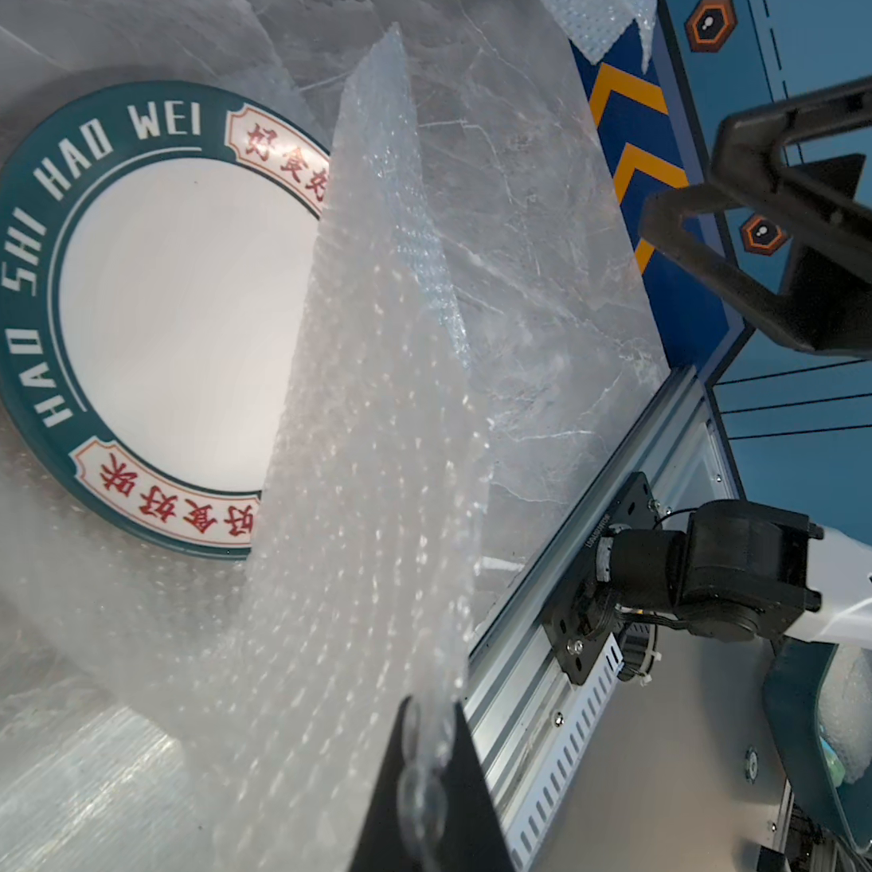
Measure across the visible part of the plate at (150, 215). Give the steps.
Physical size ≈ 18.0 cm
Edges: (92, 509), (178, 82)
Apparent size = √((178 − 92)² + (509 − 82)²) = 436 px
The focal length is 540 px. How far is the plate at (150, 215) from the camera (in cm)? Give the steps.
Distance = focal length × physical size ÷ apparent size = 540 × 18.0 ÷ 436 = 22.3 cm
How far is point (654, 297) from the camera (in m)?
0.630
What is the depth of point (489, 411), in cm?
38.8
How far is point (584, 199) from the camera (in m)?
0.521
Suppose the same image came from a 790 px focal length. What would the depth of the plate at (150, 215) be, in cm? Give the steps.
Distance = focal length × physical size ÷ apparent size = 790 × 18.0 ÷ 436 = 32.6 cm
